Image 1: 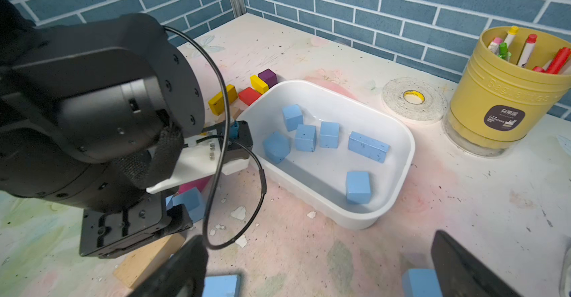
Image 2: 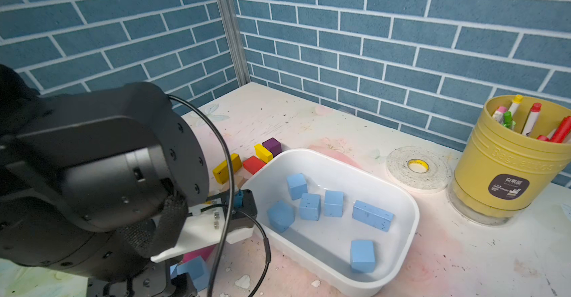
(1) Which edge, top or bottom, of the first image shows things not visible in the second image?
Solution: bottom
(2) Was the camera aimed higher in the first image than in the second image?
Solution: no
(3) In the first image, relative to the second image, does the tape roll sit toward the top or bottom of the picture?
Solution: top
